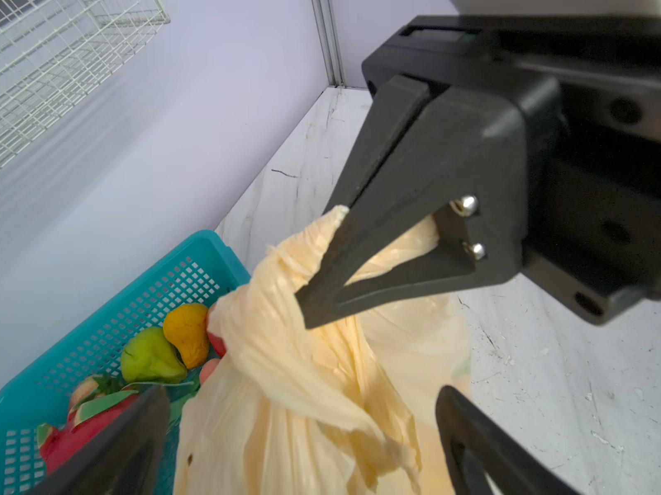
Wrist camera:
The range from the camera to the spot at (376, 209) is 7.9 cm.
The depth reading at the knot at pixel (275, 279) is 8.3 cm.
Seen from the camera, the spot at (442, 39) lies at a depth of 9.0 cm.
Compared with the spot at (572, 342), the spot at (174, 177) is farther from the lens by 12.0 cm.
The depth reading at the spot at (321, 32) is 64.2 cm.
